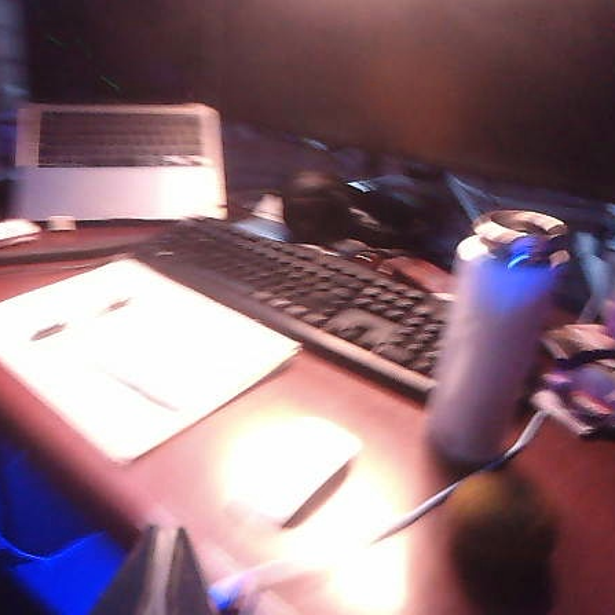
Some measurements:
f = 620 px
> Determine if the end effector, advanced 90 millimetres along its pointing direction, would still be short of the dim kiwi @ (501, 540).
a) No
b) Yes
b)
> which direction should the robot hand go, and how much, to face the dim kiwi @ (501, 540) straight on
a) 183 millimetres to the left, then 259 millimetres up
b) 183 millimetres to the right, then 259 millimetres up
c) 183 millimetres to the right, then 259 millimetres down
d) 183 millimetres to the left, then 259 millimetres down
c)
